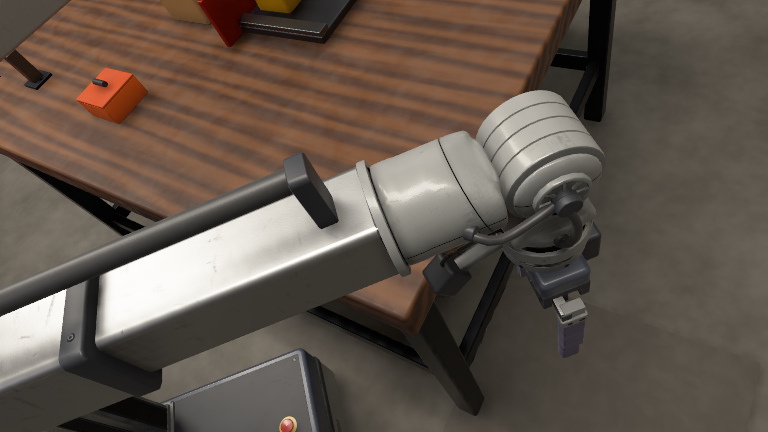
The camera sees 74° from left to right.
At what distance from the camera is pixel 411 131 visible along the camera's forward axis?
0.87 metres

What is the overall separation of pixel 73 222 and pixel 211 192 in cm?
175.7

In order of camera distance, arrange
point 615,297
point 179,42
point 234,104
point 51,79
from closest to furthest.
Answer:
point 234,104 → point 179,42 → point 51,79 → point 615,297

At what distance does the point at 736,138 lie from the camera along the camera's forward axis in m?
1.62

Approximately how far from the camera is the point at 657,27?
6.390 ft

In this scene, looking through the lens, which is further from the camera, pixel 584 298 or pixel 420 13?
pixel 584 298

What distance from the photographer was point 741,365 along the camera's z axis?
50.50 inches

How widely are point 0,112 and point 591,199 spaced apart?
1.68 metres

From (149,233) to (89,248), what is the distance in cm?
223.1

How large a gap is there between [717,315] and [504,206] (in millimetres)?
1380

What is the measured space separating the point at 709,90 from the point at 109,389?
1.98 metres

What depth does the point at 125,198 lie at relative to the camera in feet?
3.24

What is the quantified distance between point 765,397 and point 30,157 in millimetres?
1810

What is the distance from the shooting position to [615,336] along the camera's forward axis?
4.598ft

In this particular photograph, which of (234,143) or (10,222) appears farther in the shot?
(10,222)

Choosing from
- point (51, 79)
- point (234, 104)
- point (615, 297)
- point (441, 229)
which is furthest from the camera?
point (615, 297)

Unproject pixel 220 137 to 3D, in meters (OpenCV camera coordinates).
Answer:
(-0.319, -0.153, 1.002)

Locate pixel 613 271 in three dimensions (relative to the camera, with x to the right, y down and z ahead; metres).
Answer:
(0.673, 0.163, 1.508)

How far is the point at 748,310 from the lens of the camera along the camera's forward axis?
1.35 m

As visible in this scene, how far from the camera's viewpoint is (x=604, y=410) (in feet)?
4.32

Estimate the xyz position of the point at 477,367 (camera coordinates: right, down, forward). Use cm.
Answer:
(26.6, 43.1, 146.2)

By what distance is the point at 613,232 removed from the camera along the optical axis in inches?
61.85

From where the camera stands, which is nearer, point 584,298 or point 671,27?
point 584,298
